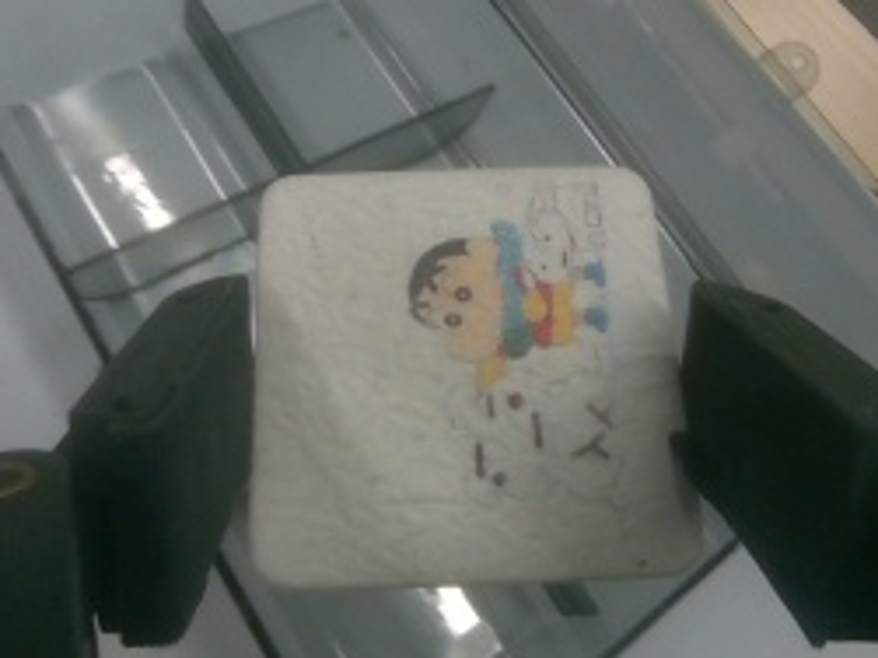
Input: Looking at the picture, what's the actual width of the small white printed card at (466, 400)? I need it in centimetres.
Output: About 5.0 centimetres across.
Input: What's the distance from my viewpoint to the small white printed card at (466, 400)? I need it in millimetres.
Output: It's 89 millimetres away.
